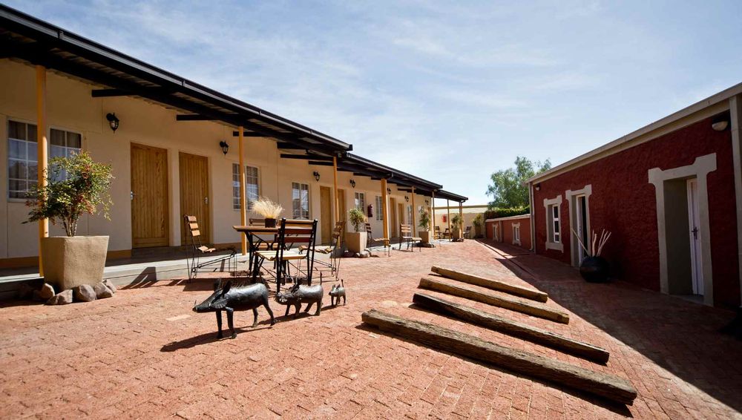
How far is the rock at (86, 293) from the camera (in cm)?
411.3
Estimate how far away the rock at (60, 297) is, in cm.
395.5
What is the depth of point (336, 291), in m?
3.893
